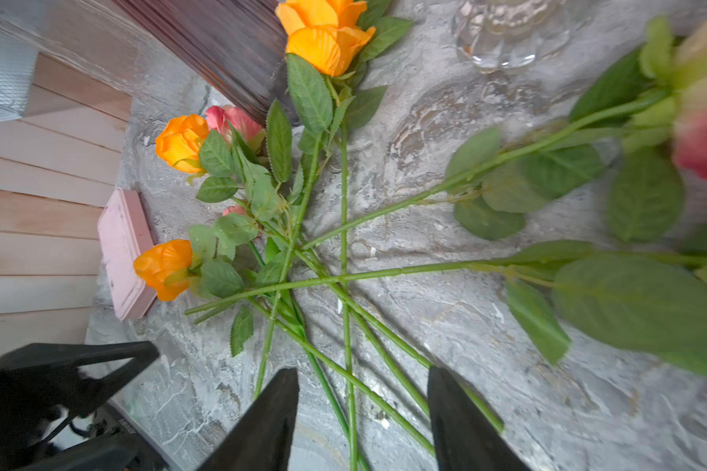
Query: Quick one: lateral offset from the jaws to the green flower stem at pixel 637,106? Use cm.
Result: 14.3cm right, more or less.
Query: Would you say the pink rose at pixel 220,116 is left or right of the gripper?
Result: Left, as far as I can tell.
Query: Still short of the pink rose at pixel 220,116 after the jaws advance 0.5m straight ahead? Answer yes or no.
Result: No
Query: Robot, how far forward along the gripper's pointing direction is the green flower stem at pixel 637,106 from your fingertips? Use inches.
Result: About 3.6in.
